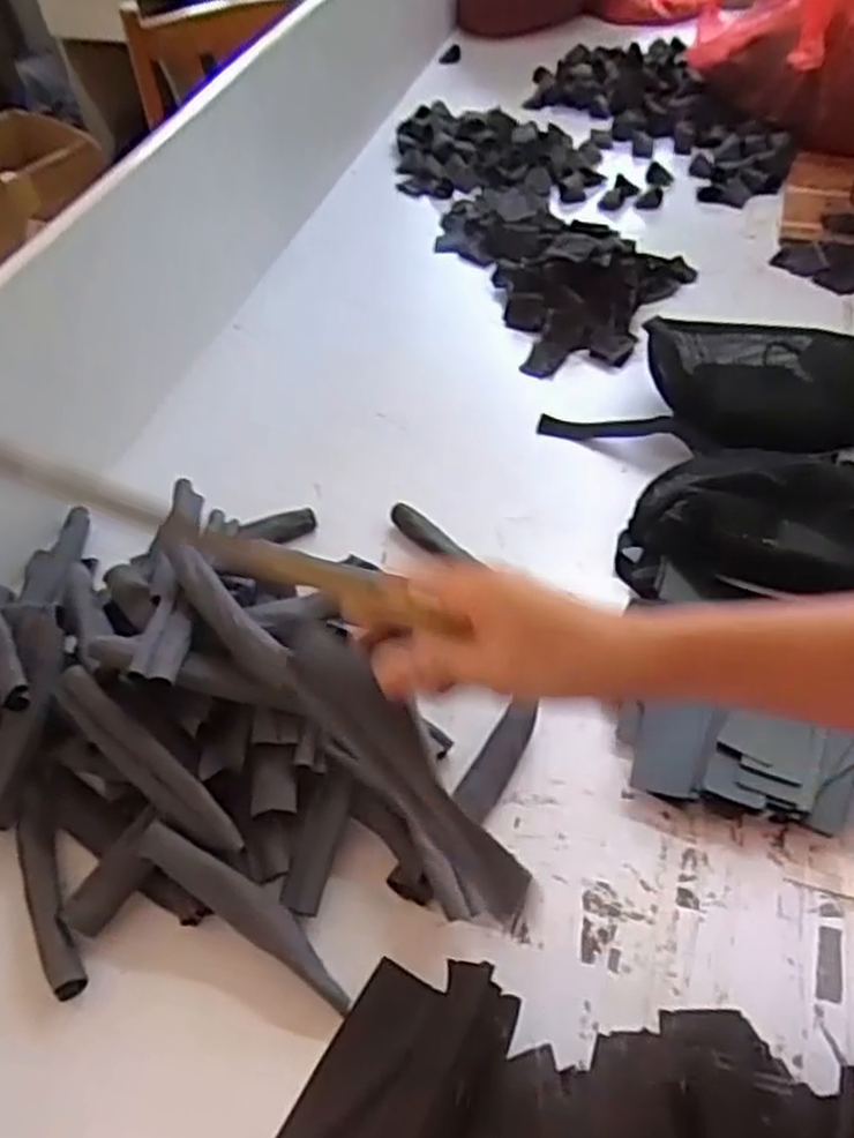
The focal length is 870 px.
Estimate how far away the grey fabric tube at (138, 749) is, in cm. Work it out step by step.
Edge pixels: (60, 677), (239, 852)
True span ≈ 18.5 cm
Apparent span = sqrt((239 - 60)^2 + (852 - 677)^2) = 250 px
Depth = focal length * true span / apparent span = 870 * 18.5 / 250 = 64.4 cm
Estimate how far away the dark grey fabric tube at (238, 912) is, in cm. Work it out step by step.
Edge pixels: (144, 835), (349, 999)
True span ≈ 18.8 cm
Apparent span = sqrt((349 - 144)^2 + (999 - 835)^2) = 263 px
Depth = focal length * true span / apparent span = 870 * 18.8 / 263 = 62.2 cm
